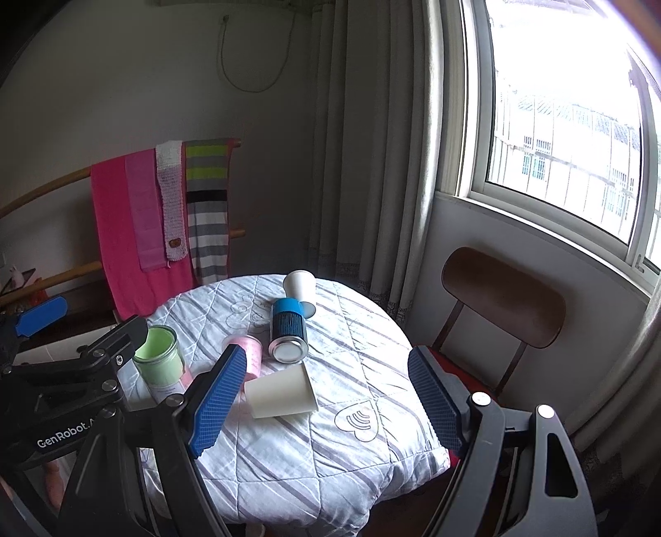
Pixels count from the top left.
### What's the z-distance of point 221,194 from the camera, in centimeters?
approximately 108.6cm

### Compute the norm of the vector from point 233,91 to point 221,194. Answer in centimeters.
approximately 68.6cm

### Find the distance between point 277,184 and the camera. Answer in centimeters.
approximately 147.6cm

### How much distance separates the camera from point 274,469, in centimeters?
approximately 23.9cm

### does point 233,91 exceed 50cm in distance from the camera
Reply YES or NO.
YES

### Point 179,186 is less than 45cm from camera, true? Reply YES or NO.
NO

